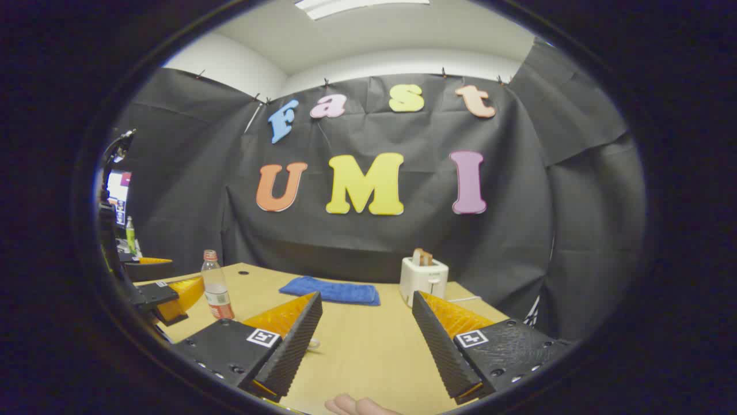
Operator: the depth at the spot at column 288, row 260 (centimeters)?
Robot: 85.9
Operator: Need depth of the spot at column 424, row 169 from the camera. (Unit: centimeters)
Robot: 77.4
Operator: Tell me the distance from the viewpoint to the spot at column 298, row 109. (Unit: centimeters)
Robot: 105.8
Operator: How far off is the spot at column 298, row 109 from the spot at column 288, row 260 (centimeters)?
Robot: 113.4
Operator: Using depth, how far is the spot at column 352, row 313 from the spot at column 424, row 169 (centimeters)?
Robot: 69.9
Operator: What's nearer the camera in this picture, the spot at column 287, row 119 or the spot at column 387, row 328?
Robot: spot at column 387, row 328
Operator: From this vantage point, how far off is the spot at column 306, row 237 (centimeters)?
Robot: 84.4
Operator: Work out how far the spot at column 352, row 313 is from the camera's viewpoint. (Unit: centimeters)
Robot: 49.2
